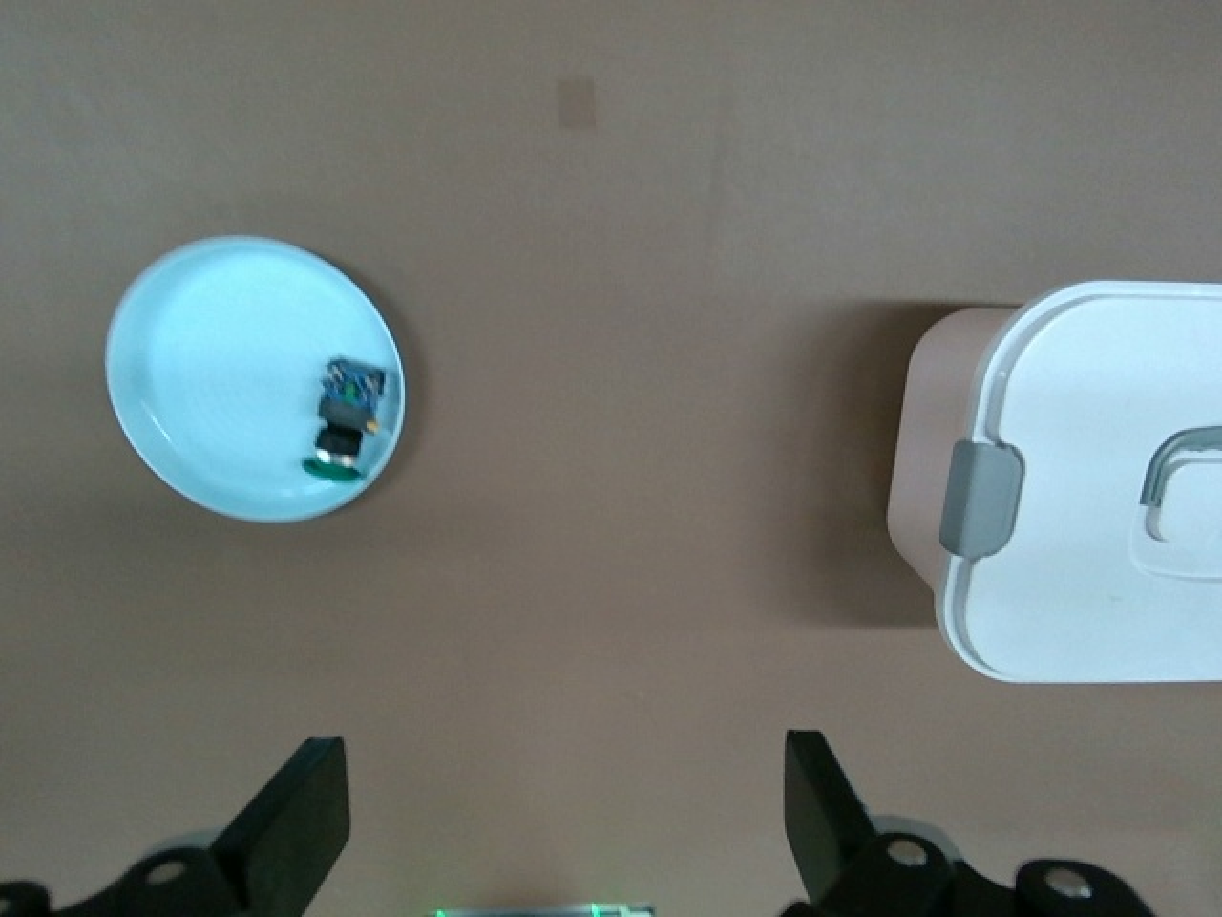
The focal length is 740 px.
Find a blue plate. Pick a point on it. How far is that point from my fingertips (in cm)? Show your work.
Where the fingertips would meet: at (570, 746), depth ≈ 16.4 cm
Blue plate: at (201, 365), depth ≈ 49.0 cm
Ahead = object depth - fingertip depth = 49.0 - 16.4 = 32.6 cm
Right of the fingertips ≈ -26.7 cm
Down from the fingertips ≈ -12.9 cm
Total distance = sqrt(ahead^2 + right^2 + down^2) = sqrt(32.6^2 + (-26.7)^2 + (-12.9)^2) = 44.1 cm
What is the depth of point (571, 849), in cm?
62.6
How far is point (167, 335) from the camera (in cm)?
48.1
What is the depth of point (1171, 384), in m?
0.391
